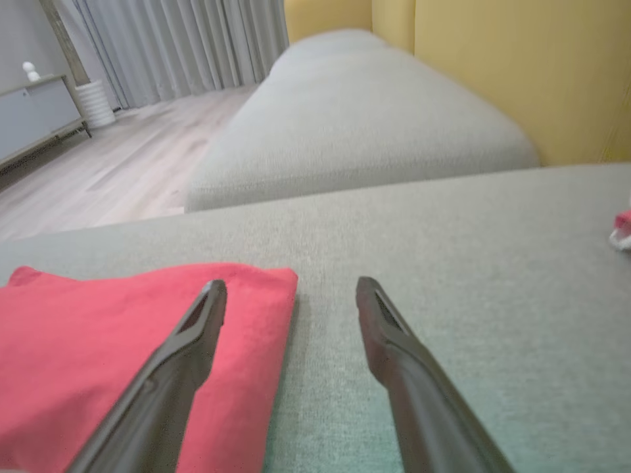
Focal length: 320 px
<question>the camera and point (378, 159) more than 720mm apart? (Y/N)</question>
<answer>N.</answer>
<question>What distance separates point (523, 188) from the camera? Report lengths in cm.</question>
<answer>About 30.2cm from the camera.</answer>
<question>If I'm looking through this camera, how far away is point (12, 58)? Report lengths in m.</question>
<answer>Somewhere near 2.238m.</answer>
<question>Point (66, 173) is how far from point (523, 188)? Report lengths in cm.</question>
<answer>About 233.5cm apart.</answer>
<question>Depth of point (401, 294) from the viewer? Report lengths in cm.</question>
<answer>Maybe 19.5cm.</answer>
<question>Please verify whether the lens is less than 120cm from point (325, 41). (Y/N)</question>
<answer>N.</answer>
